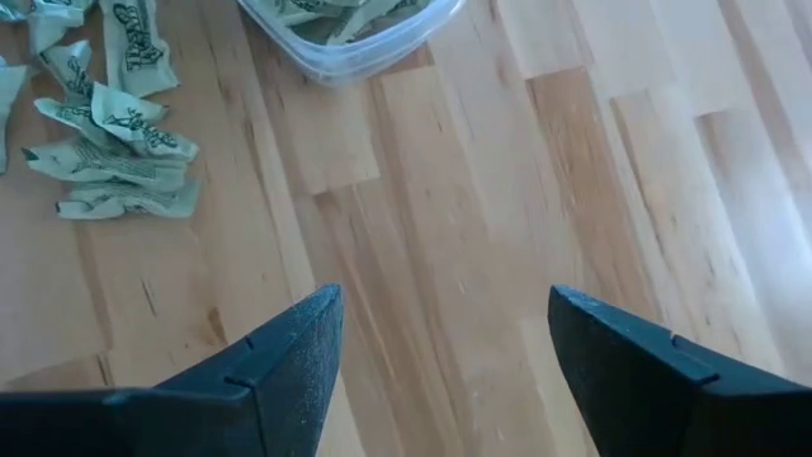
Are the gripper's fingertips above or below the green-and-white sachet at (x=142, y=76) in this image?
below

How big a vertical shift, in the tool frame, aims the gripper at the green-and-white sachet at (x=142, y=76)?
up: 56 mm

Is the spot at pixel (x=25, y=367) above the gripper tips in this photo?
no

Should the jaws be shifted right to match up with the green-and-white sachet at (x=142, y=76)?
no

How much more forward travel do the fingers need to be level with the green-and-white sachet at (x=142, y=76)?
about 105 mm

